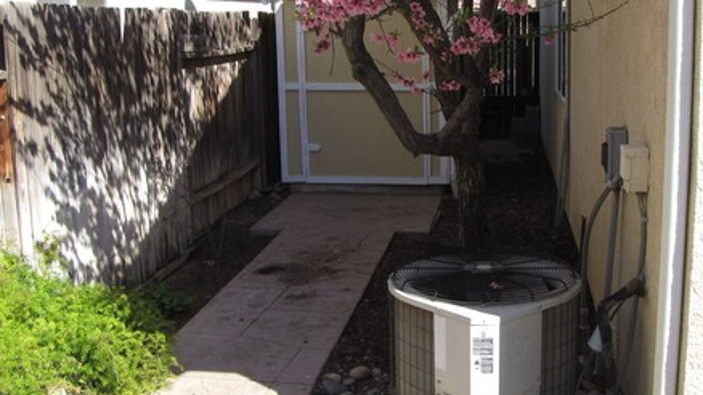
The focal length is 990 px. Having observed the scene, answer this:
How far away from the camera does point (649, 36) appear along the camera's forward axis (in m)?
4.48

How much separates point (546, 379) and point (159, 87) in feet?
16.0

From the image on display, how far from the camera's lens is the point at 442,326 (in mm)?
4359

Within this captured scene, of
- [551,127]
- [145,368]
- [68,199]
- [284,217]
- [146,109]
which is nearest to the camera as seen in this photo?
[145,368]

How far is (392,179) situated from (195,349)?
5.10 metres

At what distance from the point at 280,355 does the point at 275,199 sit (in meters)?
4.88

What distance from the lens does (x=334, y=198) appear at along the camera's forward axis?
11.0m

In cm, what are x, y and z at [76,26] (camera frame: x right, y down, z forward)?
(-189, -118, 690)

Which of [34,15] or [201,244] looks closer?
[34,15]

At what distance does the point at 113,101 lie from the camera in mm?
7405

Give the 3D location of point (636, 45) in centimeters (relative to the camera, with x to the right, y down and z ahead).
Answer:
(143, -76, 497)

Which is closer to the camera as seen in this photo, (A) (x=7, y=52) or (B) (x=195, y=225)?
(A) (x=7, y=52)

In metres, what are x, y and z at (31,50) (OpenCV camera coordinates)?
(-2.01, -0.92, 6.30)

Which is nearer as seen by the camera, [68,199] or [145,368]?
[145,368]

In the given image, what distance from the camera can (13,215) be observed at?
6094mm

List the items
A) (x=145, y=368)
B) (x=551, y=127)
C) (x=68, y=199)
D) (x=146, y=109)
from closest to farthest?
1. (x=145, y=368)
2. (x=68, y=199)
3. (x=146, y=109)
4. (x=551, y=127)

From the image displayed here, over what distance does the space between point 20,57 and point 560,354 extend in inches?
148

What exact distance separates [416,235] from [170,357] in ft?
12.5

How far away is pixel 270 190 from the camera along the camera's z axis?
11.4m

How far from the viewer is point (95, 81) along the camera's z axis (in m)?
7.15

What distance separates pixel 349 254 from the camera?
28.4 ft

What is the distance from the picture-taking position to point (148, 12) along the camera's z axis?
7.97 m

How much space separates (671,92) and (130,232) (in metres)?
4.96
